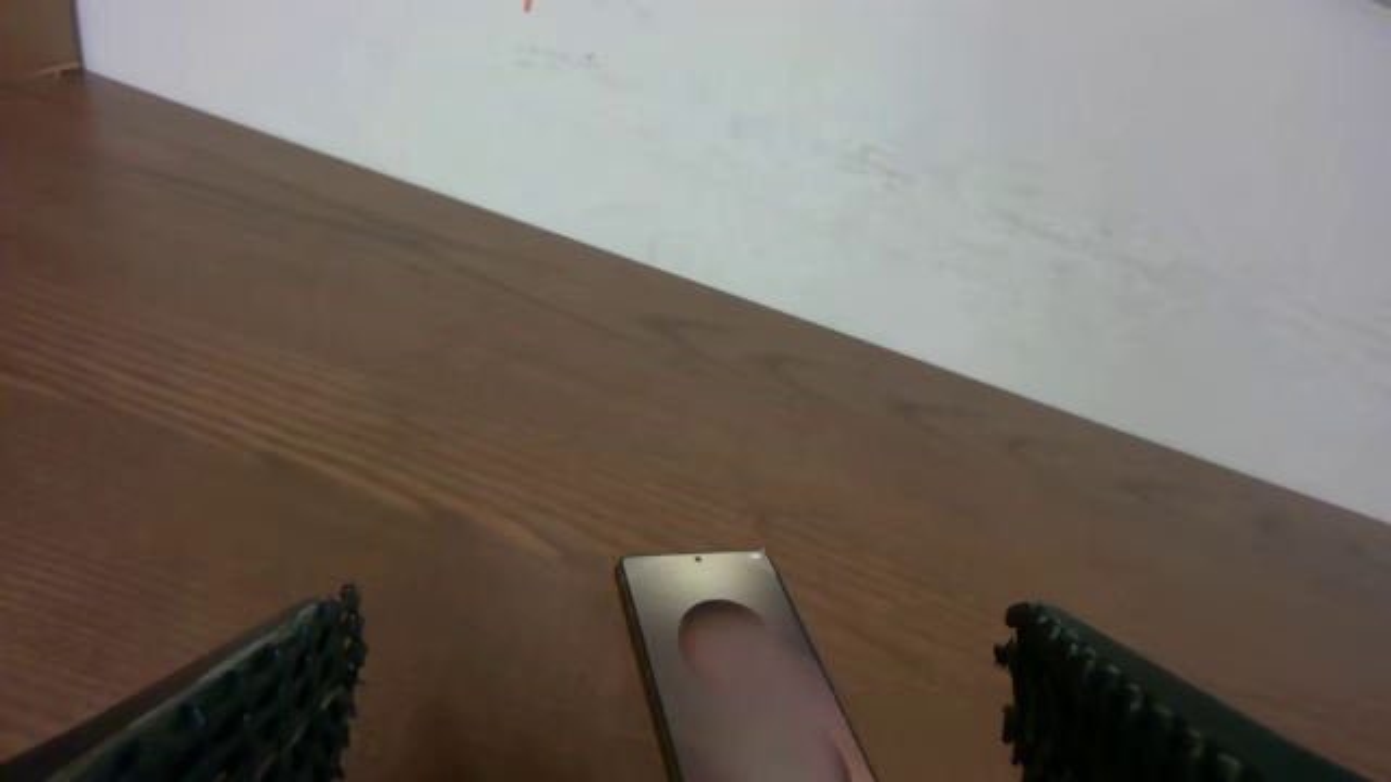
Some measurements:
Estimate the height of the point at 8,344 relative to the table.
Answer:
Roughly 0 mm.
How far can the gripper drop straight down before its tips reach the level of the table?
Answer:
Roughly 164 mm.
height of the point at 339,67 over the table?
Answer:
Roughly 73 mm.
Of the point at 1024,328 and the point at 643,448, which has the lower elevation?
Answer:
The point at 643,448.
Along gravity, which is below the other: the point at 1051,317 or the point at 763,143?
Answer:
The point at 1051,317.
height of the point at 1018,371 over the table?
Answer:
Roughly 19 mm.
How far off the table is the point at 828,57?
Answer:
Roughly 202 mm.
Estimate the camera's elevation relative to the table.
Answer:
Roughly 240 mm.
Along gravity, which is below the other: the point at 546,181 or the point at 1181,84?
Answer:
The point at 546,181.
